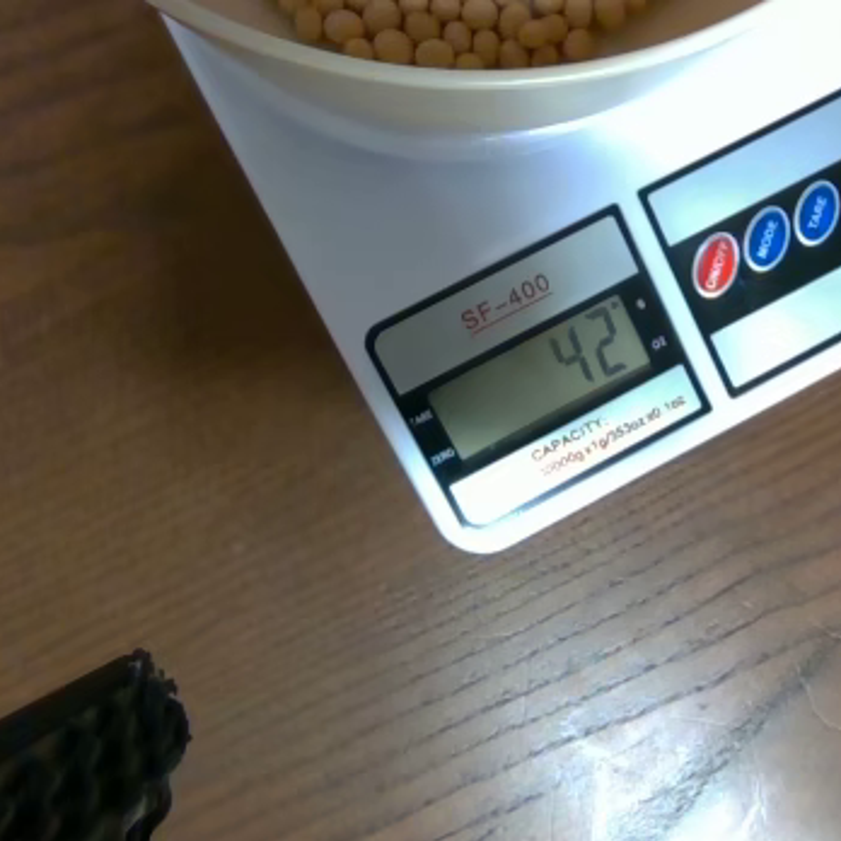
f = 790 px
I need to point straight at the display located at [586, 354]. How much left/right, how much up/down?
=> Right by 1.3 cm, up by 0.6 cm.
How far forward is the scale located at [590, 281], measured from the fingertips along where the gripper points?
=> Roughly 11.5 cm.
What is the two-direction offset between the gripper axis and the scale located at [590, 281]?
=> Right by 1.4 cm, up by 2.2 cm.
